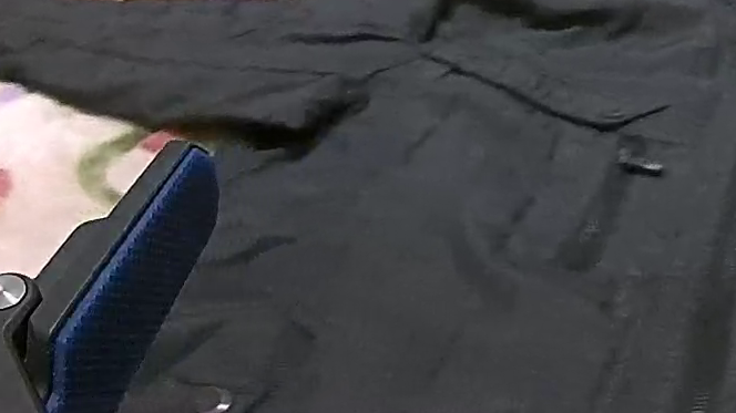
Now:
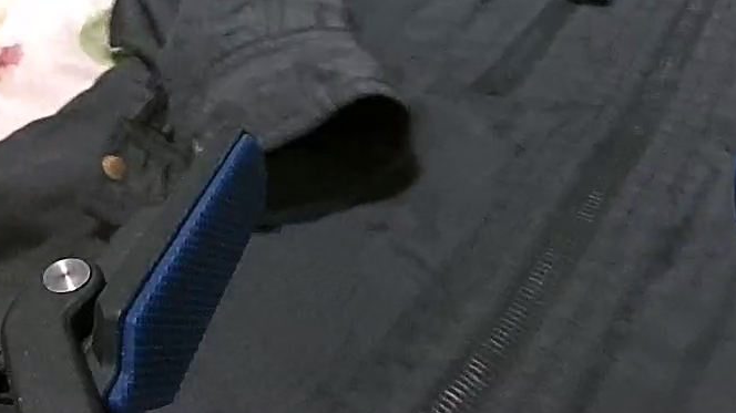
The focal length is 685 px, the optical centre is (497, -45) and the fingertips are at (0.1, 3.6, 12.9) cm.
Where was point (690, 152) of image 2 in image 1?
out of view
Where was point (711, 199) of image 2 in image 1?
out of view
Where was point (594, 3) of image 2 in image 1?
[649, 173]
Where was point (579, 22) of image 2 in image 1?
[638, 193]
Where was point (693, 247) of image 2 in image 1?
out of view
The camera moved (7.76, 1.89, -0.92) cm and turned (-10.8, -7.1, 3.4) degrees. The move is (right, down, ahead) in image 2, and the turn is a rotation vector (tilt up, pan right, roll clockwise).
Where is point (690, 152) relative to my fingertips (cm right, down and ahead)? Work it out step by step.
In image 1: out of view, so can't triangulate
Estimated depth ≈ 25.6 cm
Right of the camera ≈ 7.6 cm
Down from the camera ≈ 7.8 cm
Offset = (right, down, depth) − fingertips = (7.6, 7.8, 25.6) − (0.1, 3.6, 12.9) = (7.5, 4.2, 12.7) cm
Would the fingertips close on that exact spot? no
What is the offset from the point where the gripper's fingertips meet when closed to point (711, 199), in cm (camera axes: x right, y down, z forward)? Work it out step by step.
In image 1: out of view, so can't triangulate
Estimated depth ≈ 22.6 cm
Right of the camera ≈ 7.6 cm
Down from the camera ≈ 8.8 cm
Offset = (right, down, depth) − fingertips = (7.6, 8.8, 22.6) − (0.1, 3.6, 12.9) = (7.5, 5.2, 9.7) cm
Would the fingertips close on that exact spot? no
